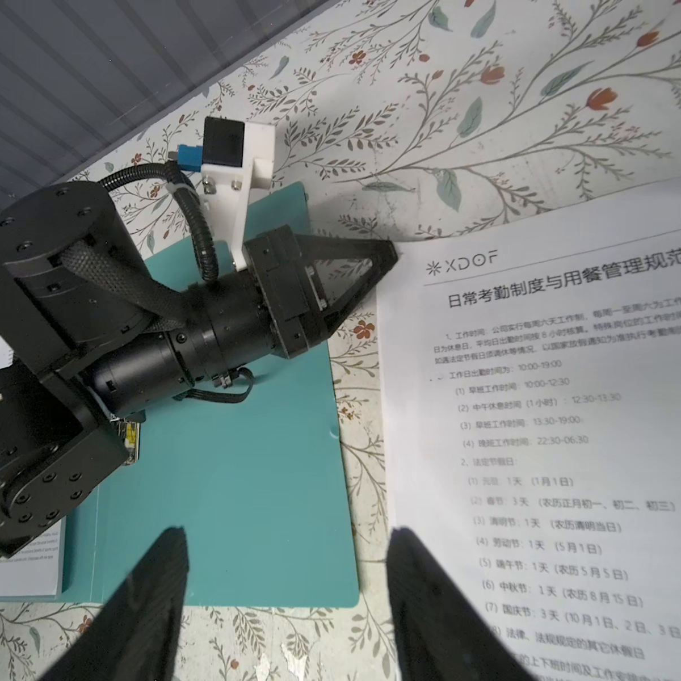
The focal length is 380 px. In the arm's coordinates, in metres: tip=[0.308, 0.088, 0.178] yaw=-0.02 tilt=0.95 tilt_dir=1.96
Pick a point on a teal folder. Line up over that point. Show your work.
Teal folder: pixel (246, 471)
Where the gripper would land: (418, 515)
Offset right in the picture ≈ -0.125 m
Offset up in the picture ≈ 0.027 m
Picture right, in the arm's axes = (cos(yaw), sin(yaw)) = (cos(-0.02), sin(-0.02)) = (1.000, -0.020)
Picture up, in the arm's axes = (-sin(yaw), cos(yaw)) = (0.020, 1.000)
Move = offset right * picture right + offset up * picture up = -0.125 * (1.000, -0.020) + 0.027 * (0.020, 1.000) = (-0.124, 0.029) m
Target = tip + move = (0.308, 0.088) + (-0.124, 0.029) = (0.184, 0.117) m
Distance to move = sqrt((-0.124)^2 + 0.029^2) = 0.127 m
Lined up before the move (within 0.02 m)? 0.127 >= 0.02, so no
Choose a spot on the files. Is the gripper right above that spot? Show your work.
Files: pixel (617, 413)
Where the gripper would land: (418, 515)
Offset right in the picture ≈ 0.108 m
Offset up in the picture ≈ 0.047 m
Picture right, in the arm's axes = (cos(yaw), sin(yaw)) = (cos(-0.02), sin(-0.02)) = (1.000, -0.020)
Picture up, in the arm's axes = (-sin(yaw), cos(yaw)) = (0.020, 1.000)
Move = offset right * picture right + offset up * picture up = 0.108 * (1.000, -0.020) + 0.047 * (0.020, 1.000) = (0.109, 0.045) m
Target = tip + move = (0.308, 0.088) + (0.109, 0.045) = (0.417, 0.133) m
Distance to move = sqrt(0.109^2 + 0.045^2) = 0.118 m
Lined up (within 0.02 m)? 0.118 >= 0.02, so no
